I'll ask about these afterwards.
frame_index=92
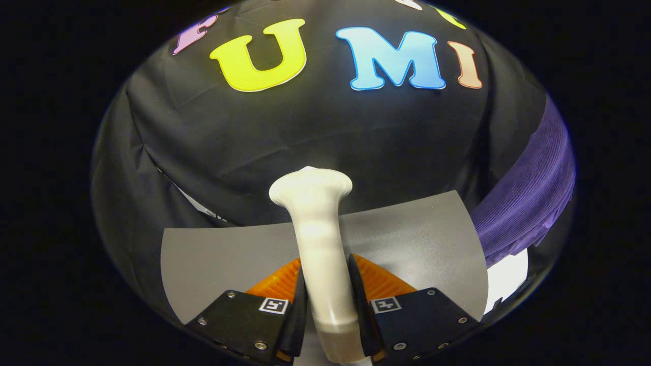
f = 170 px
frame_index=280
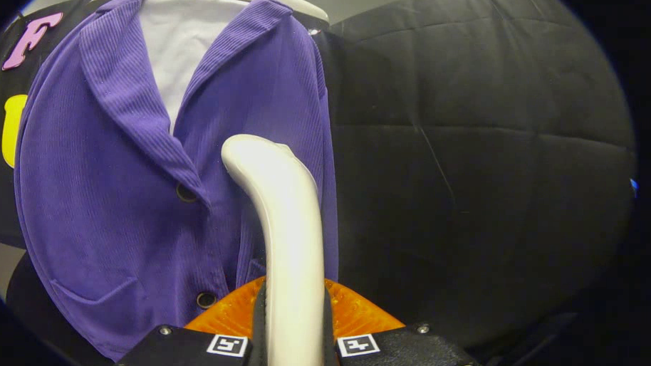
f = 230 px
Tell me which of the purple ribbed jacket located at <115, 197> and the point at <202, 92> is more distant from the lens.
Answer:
the point at <202, 92>
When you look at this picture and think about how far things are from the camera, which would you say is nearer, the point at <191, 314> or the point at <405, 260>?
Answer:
the point at <191, 314>
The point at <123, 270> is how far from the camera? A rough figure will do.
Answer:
14 centimeters
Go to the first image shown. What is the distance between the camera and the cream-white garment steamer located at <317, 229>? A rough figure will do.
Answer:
14 centimeters
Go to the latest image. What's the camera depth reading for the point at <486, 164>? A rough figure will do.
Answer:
45 centimeters
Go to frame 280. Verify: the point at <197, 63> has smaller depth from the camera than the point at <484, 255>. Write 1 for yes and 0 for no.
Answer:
1
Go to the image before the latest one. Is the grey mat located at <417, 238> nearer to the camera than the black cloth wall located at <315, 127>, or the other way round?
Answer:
the grey mat
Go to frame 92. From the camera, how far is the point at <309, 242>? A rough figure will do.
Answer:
13 centimeters
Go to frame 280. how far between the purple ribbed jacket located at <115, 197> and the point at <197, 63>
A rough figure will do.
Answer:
17 centimeters
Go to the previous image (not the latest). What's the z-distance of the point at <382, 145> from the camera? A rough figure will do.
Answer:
62 centimeters
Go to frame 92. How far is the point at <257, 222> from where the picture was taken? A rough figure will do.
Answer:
84 centimeters
